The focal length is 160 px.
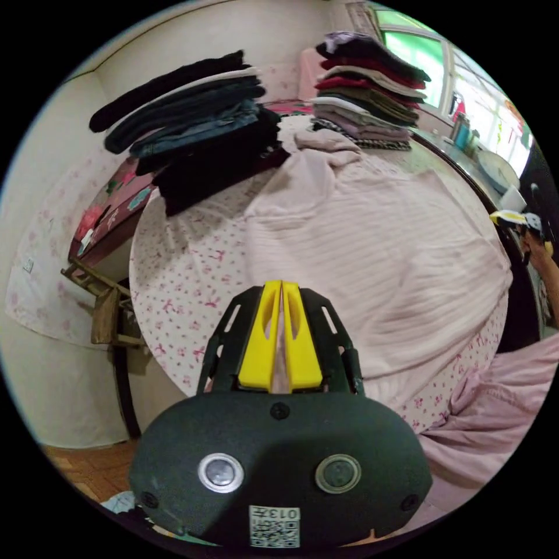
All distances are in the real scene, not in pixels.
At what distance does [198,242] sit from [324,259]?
25.6cm

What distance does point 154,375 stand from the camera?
0.928 metres

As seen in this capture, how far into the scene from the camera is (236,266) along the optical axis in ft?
0.914

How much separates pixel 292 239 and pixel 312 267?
6.8 cm

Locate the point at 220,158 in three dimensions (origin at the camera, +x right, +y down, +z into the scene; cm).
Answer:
(-14.6, -29.8, 31.0)

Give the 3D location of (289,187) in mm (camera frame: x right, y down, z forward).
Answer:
(19, -224, 347)

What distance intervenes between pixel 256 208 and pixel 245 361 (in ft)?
1.021

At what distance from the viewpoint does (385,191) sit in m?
0.317

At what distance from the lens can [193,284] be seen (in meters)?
0.276

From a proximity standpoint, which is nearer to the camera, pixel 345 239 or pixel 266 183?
pixel 345 239

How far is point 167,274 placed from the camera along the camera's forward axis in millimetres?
294

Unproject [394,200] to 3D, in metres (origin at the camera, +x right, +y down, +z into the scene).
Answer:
(0.269, -0.198, 0.305)

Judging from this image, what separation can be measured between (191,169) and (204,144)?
0.220 ft

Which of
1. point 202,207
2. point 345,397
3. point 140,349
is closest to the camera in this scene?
point 345,397

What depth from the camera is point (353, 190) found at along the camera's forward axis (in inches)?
12.76

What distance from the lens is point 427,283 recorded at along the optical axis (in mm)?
184

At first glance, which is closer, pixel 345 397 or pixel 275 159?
pixel 345 397

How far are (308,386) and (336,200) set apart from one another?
13.83 inches

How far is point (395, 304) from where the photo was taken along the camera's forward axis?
0.188 metres

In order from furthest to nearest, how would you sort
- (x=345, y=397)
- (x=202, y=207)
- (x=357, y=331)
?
(x=202, y=207)
(x=357, y=331)
(x=345, y=397)

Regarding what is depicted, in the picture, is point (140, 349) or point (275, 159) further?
point (140, 349)

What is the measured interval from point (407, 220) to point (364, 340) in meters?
0.281

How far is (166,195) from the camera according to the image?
31.2 cm
